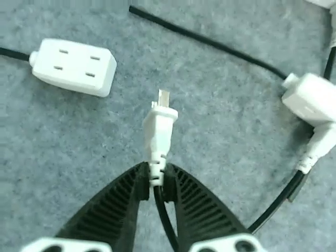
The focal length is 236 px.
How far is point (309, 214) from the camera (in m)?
0.172
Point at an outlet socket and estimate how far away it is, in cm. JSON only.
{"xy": [73, 65], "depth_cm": 15.3}
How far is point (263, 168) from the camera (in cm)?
17.4
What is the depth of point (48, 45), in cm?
15.7
